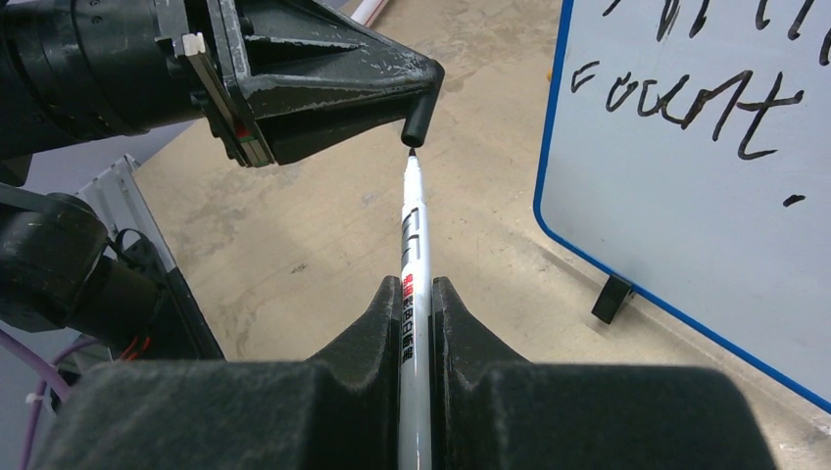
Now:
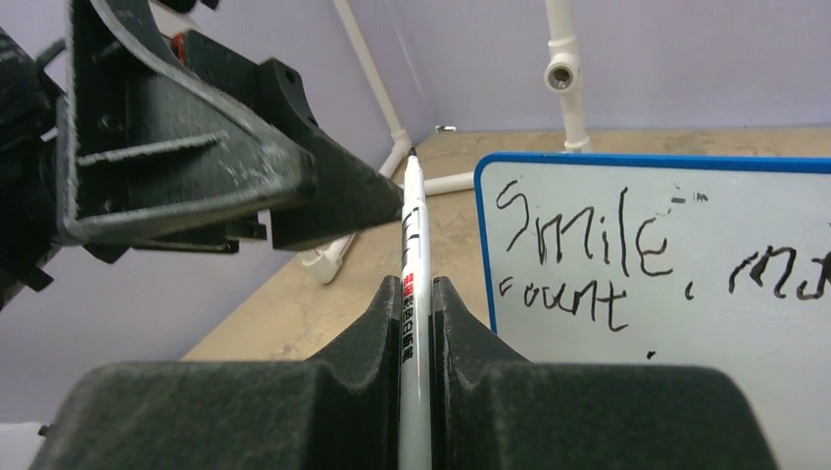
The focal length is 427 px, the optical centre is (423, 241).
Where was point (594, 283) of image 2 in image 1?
[746, 76]
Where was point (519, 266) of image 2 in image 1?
[617, 44]
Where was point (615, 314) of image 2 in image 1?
[761, 133]
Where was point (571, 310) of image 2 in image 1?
[682, 122]
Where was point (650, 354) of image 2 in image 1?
[791, 201]
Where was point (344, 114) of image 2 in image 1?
out of view
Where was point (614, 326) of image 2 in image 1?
[749, 152]
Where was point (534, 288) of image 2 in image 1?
[630, 81]
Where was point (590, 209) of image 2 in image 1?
out of view
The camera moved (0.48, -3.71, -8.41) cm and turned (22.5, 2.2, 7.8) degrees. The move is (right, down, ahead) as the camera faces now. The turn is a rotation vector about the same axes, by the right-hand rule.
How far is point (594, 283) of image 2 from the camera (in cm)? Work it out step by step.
Match in image 1: (746, 76)
Lens distortion: small
Without the rotation = (746, 76) rotated by (-22.5, -2.2, -7.8) degrees = (684, 217)
Parallax in x = 684 − 594 = 90 px
Pixels from centre = 684 − 423 = 261 px
Depth = (focal length × move right − pixels from centre × move ahead) / parallax = (427 × 0.48 − 261 × (-8.41)) / 90 = (204.96 − (-2195.01)) / 90 = 2399.97 / 90 = 26.7 cm
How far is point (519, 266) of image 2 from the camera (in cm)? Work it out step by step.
Match in image 1: (617, 44)
Lens distortion: small
Without the rotation = (617, 44) rotated by (-22.5, -2.2, -7.8) degrees = (565, 205)
Parallax in y = 205 − 266 = -61 px
Pixels from centre = 205 − 241 = -36 px
Depth = (focal length × move down − pixels from centre × move ahead) / parallax = (427 × (-3.71) − (-36) × (-8.41)) / (-61) = (-1584.17 − 302.76) / (-61) = -1886.93 / (-61) = 30.9 cm
